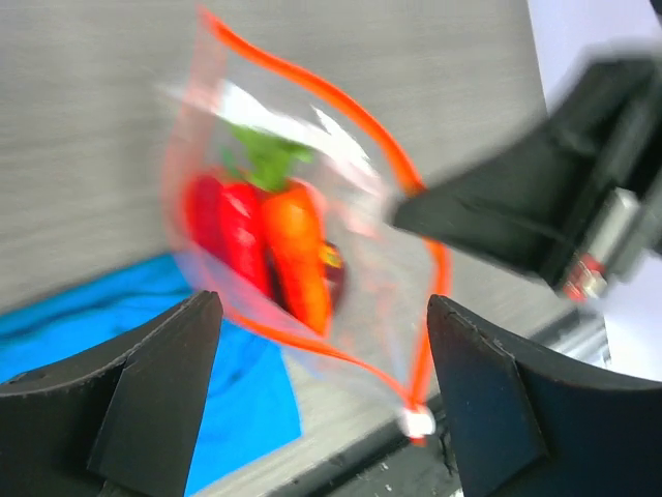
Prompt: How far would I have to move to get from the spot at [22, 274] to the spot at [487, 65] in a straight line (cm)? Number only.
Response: 61.4

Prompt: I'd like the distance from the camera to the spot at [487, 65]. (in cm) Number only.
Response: 58.4

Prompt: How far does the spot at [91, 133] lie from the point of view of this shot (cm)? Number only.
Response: 34.9

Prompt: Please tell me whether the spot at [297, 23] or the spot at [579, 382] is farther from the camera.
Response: spot at [297, 23]

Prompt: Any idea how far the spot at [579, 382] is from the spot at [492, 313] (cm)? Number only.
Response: 56.2

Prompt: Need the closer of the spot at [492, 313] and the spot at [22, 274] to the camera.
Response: spot at [22, 274]

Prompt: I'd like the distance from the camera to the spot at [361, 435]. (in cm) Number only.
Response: 48.1

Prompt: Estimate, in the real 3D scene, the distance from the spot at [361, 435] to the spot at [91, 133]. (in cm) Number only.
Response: 42.5

